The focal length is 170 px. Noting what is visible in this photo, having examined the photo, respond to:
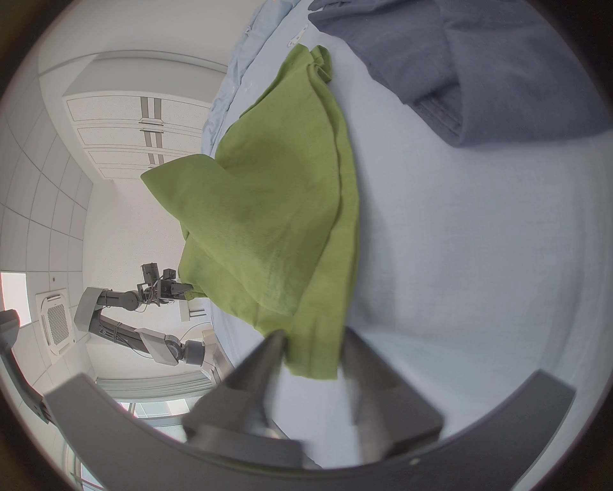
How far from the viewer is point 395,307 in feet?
0.212

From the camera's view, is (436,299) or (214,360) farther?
(214,360)

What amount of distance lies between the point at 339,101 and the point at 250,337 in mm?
268

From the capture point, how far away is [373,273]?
7.4 centimetres

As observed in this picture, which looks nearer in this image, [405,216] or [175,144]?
[405,216]

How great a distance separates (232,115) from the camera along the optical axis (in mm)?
412

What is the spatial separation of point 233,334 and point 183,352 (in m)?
0.306

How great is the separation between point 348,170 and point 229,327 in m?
0.347

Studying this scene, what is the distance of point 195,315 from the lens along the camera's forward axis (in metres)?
2.795

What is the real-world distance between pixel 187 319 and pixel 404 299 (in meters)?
3.716

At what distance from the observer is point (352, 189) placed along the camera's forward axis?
0.259 ft

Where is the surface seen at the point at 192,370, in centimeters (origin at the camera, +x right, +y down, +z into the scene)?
(-205.2, 225.1, 220.2)

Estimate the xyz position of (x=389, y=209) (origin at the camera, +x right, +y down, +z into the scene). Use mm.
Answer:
(38, -16, 68)

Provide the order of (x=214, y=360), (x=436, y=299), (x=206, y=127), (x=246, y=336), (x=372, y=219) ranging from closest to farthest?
1. (x=436, y=299)
2. (x=372, y=219)
3. (x=246, y=336)
4. (x=214, y=360)
5. (x=206, y=127)

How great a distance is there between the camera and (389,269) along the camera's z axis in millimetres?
68

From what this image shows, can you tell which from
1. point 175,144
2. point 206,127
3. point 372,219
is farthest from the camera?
point 175,144

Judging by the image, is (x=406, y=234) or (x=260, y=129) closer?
(x=406, y=234)

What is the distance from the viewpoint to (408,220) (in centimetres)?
6.2

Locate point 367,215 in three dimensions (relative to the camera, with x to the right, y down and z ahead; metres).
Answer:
(0.030, -0.015, 0.077)

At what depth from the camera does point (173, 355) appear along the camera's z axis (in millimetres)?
326

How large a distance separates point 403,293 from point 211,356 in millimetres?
583

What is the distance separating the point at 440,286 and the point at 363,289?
0.035 m

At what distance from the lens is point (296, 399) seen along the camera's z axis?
12.0 cm
